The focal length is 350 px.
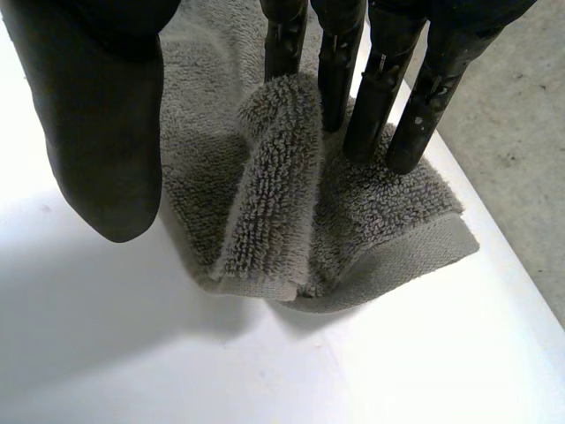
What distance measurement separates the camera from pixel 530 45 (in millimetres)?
558

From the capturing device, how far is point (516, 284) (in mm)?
525

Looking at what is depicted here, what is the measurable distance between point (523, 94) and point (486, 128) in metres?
0.073

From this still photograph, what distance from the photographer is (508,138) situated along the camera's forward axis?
0.591 meters

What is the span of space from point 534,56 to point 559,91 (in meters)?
0.070

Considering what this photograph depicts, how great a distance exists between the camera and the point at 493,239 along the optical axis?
1.851ft

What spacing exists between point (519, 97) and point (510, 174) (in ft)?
0.420

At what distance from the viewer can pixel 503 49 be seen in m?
0.582

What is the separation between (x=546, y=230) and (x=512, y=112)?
0.206 metres

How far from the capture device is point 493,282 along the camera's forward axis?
0.474 meters

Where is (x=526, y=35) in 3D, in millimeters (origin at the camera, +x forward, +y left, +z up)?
(560, -402, 282)

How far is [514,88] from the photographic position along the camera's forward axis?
1.898 ft

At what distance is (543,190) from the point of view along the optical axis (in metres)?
0.567

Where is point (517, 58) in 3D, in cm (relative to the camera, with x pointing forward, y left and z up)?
(57.1, -39.5, 24.9)

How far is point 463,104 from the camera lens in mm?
633

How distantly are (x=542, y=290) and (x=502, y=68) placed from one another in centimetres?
38.2

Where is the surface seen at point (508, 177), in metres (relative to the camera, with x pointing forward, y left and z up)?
(0.597, -0.397, 0.054)

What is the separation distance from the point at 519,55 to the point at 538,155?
0.556ft
